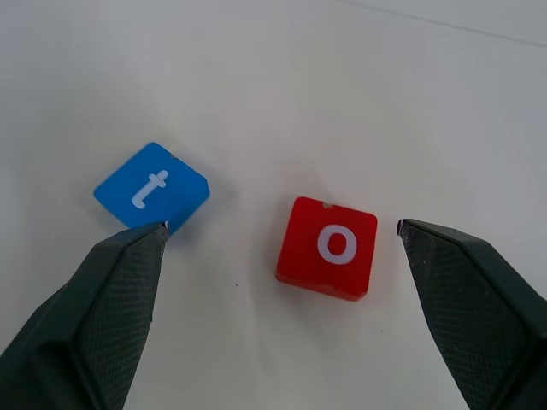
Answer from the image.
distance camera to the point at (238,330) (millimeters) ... 121
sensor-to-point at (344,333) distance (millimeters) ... 120
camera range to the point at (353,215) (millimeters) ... 123
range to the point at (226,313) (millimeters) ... 123
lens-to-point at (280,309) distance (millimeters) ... 125
